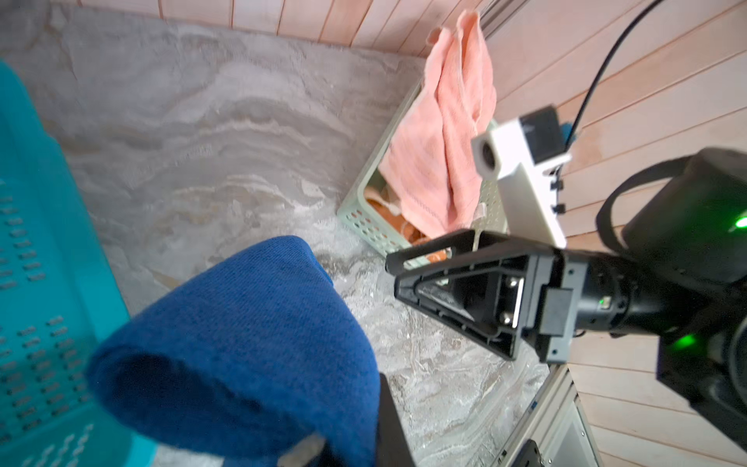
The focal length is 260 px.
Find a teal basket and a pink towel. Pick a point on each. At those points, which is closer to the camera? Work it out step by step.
Teal basket: pixel (63, 308), depth ≈ 21.7 cm
Pink towel: pixel (426, 167), depth ≈ 39.7 cm
Compare the depths: 21.7 < 39.7
Answer: teal basket
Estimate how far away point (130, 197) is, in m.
0.254
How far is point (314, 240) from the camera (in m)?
0.345
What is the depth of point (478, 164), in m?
0.195
